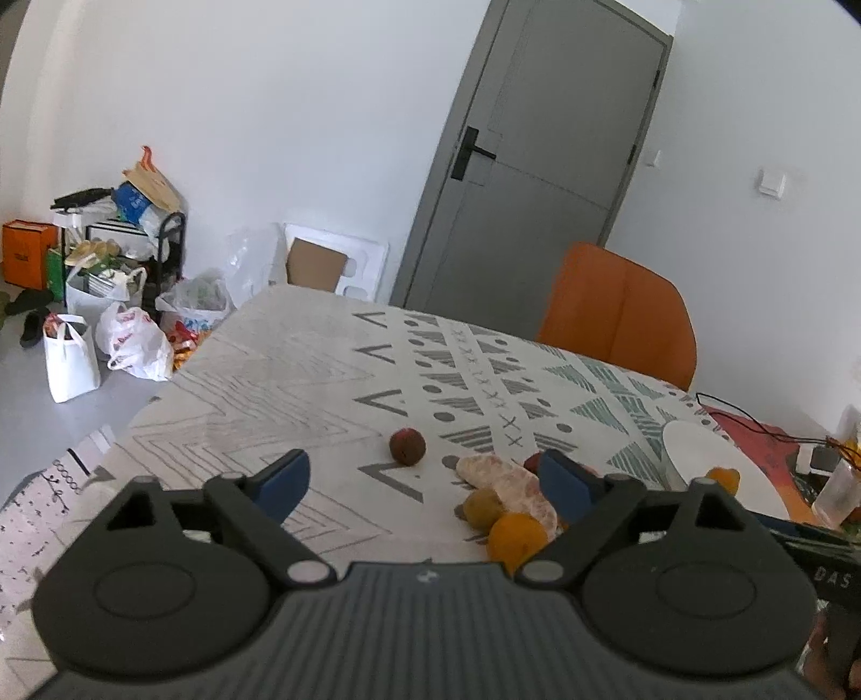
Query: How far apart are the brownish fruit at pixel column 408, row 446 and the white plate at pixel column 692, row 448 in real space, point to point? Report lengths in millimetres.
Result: About 349 millimetres.
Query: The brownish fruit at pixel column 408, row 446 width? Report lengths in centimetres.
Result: Somewhere near 2.5 centimetres.
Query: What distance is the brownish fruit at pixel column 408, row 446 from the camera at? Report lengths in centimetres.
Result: It's about 27.0 centimetres away.
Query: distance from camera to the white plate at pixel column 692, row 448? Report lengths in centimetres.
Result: I'd estimate 38.9 centimetres.
